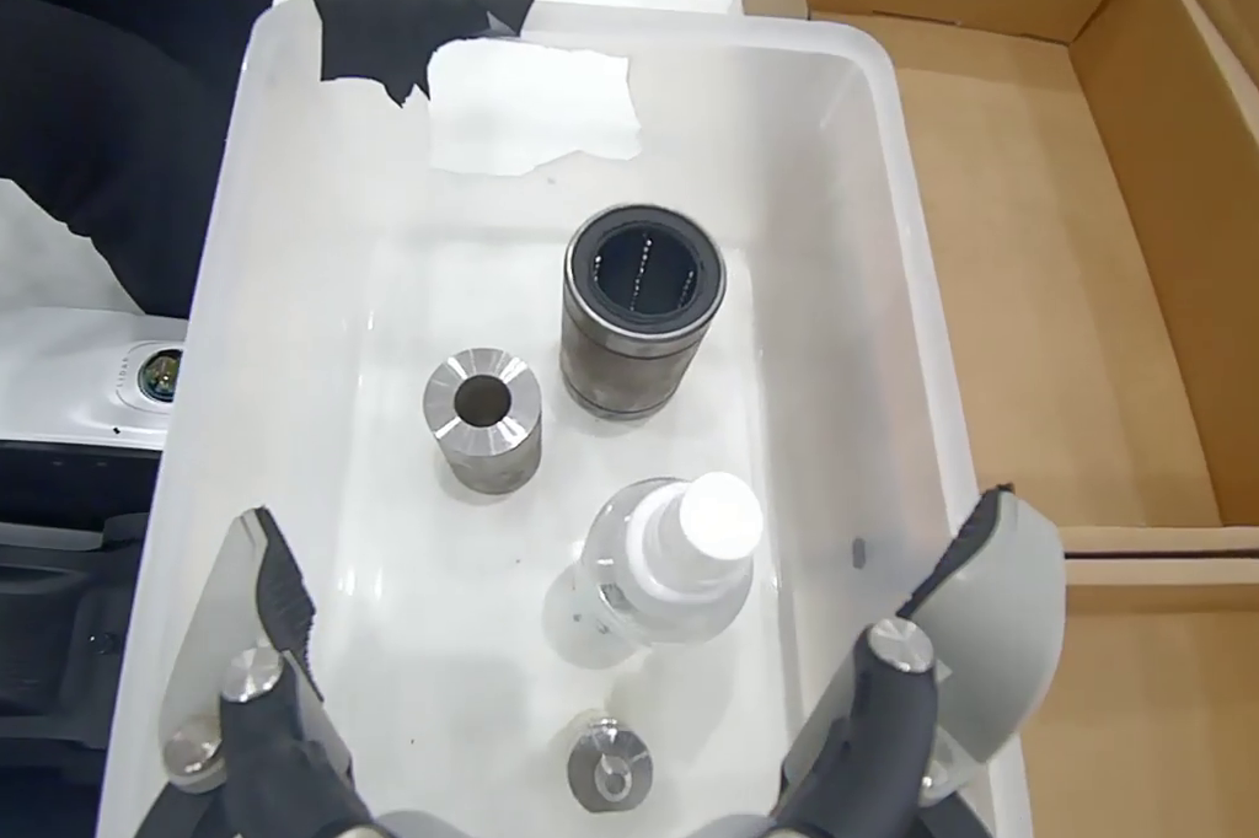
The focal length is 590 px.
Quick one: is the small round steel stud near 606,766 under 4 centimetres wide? Yes
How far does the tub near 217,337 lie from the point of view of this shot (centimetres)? Around 14.8 centimetres
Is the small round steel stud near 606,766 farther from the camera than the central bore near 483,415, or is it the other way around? The central bore
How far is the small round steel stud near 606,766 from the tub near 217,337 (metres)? Around 0.153 metres
